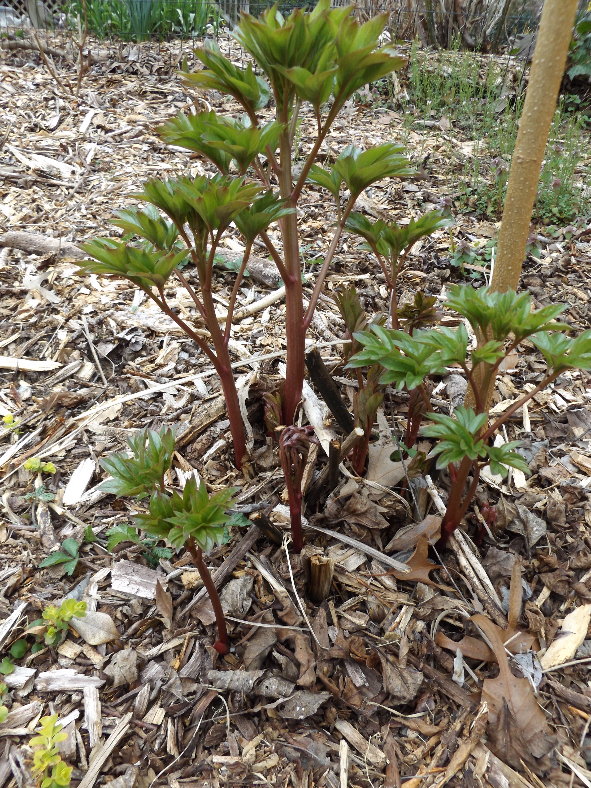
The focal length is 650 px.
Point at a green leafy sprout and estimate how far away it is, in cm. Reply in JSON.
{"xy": [170, 509], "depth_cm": 47.1}
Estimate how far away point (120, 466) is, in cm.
50.7
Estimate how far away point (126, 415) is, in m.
0.75
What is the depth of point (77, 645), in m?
0.55
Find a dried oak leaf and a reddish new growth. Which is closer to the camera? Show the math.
Dried oak leaf: pixel (514, 704), depth ≈ 49.7 cm
Reddish new growth: pixel (295, 473), depth ≈ 55.5 cm
Depths: 49.7 < 55.5
Closer to the camera: dried oak leaf
